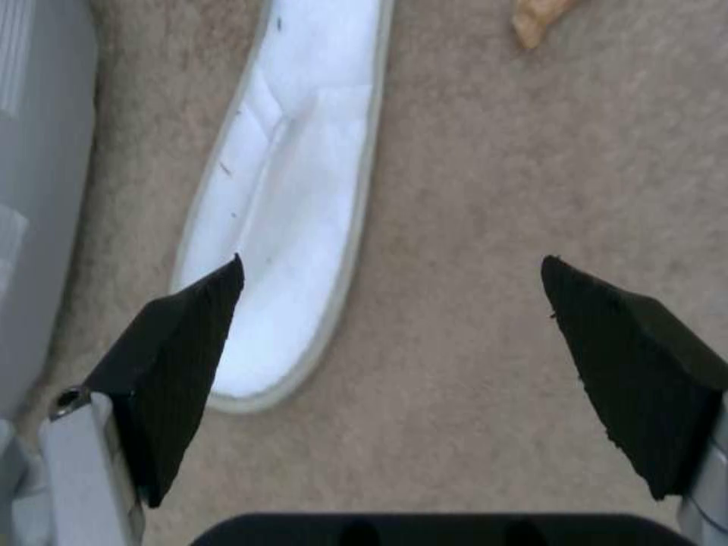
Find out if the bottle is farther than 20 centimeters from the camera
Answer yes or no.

Not visible.

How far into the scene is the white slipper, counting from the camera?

24 centimeters.

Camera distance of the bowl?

Not in this picture.

